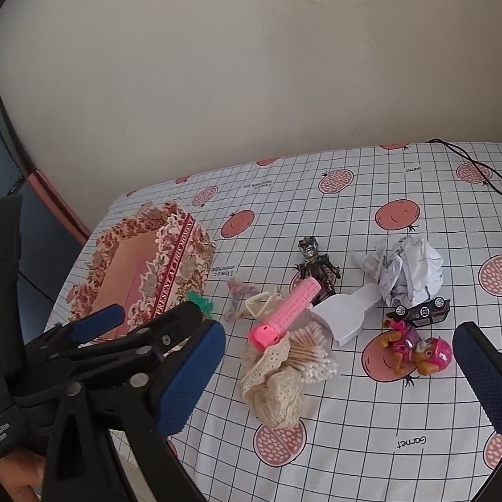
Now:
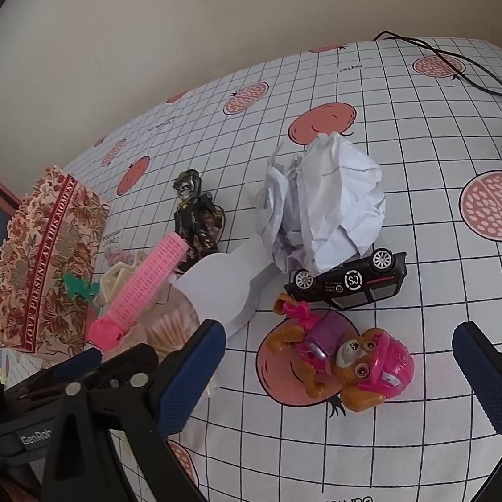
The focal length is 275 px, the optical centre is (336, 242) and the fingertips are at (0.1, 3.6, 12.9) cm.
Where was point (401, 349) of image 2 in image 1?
[447, 344]
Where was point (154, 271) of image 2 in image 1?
[301, 301]
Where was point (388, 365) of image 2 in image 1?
[442, 350]
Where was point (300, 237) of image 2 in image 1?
[405, 289]
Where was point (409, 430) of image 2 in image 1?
[447, 394]
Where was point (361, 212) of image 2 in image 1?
[434, 279]
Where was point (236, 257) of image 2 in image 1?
[354, 297]
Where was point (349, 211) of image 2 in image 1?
[430, 278]
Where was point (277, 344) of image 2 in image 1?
[384, 343]
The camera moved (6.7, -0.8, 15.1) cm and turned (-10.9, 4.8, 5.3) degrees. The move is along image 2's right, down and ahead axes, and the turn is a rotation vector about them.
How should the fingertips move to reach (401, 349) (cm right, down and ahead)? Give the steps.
In image 1: (447, 344)
Lens distortion: too large to triangulate
Depth by eye ≈ 12.5 cm
Right of the camera ≈ 3.1 cm
Down from the camera ≈ 5.2 cm
Offset = (right, down, depth) − fingertips = (3.1, 5.2, 12.5) − (0.1, 3.6, 12.9) = (3.0, 1.6, -0.4) cm
Between the fingers? maybe
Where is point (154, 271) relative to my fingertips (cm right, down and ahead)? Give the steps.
In image 1: (301, 301)
Lens distortion: too large to triangulate
Depth by eye ≈ 16.4 cm
Right of the camera ≈ -13.0 cm
Down from the camera ≈ 2.0 cm
Offset = (right, down, depth) − fingertips = (-13.0, 2.0, 16.4) − (0.1, 3.6, 12.9) = (-13.1, -1.6, 3.5) cm
Between the fingers? no
